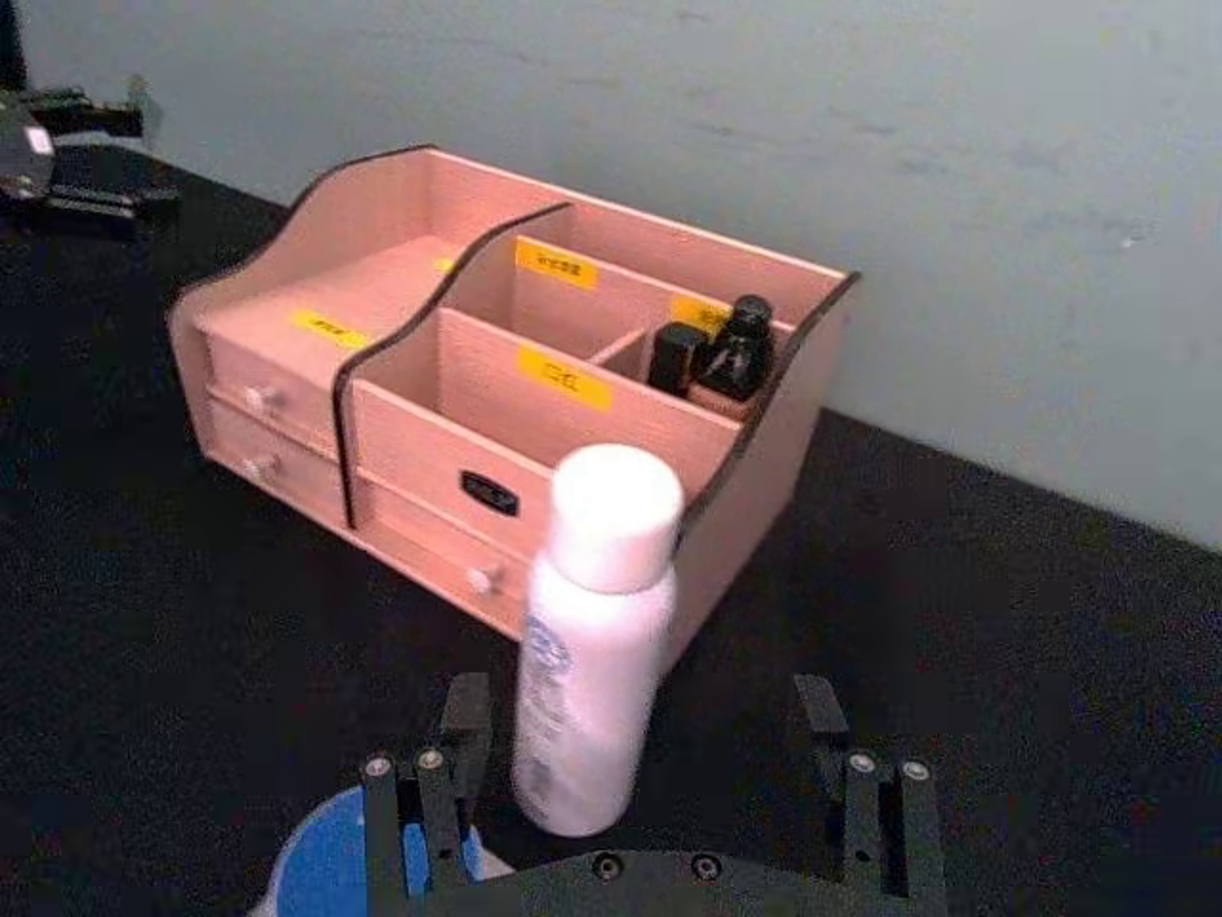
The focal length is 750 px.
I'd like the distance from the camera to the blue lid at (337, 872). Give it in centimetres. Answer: 20.3 cm
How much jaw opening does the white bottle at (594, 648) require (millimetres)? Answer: 42 mm
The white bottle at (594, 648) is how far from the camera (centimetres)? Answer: 20.5 cm
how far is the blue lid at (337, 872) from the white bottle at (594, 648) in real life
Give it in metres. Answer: 0.093 m
